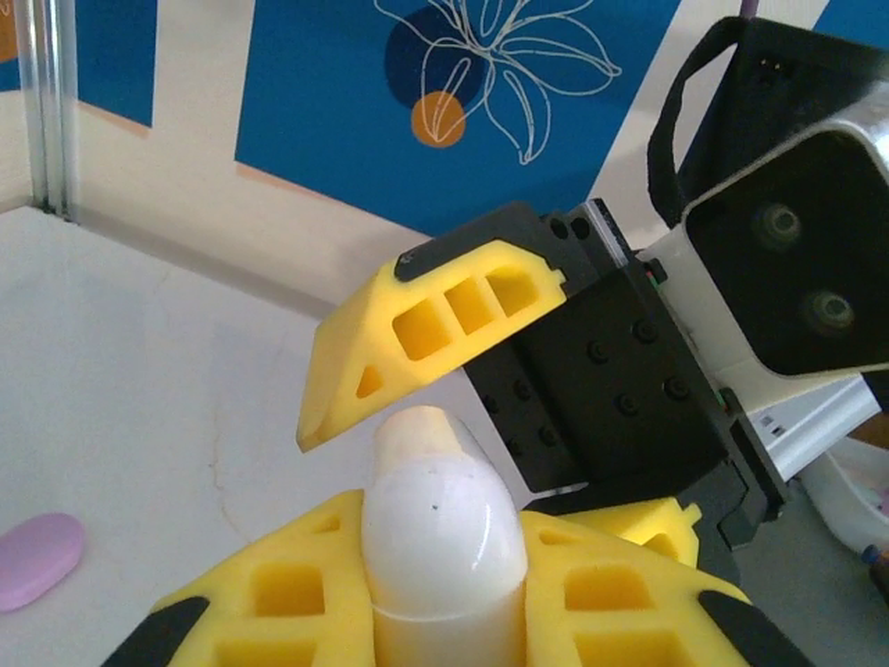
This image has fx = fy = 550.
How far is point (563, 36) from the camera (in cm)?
55.3
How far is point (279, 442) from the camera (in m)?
0.497
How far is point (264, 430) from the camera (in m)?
0.502
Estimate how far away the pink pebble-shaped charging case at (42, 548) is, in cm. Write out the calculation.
Physical size ~ 4.7 cm
Opposite edges: (42, 516), (42, 594)
Size in pixels = 594 - 516 = 78 px
Depth = focal length * physical size / size in pixels = 550 * 4.7 / 78 = 33.1 cm
